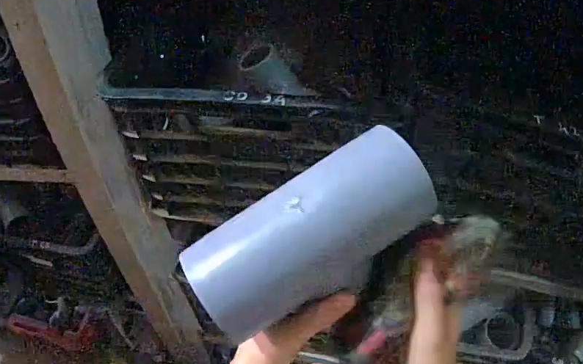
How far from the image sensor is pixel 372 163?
254mm

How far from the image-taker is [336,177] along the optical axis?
0.25 m

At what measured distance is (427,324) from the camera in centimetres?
26.9

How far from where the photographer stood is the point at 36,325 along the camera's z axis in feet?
3.43

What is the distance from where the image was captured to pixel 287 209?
0.25 m

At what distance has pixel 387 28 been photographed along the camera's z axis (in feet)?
1.54
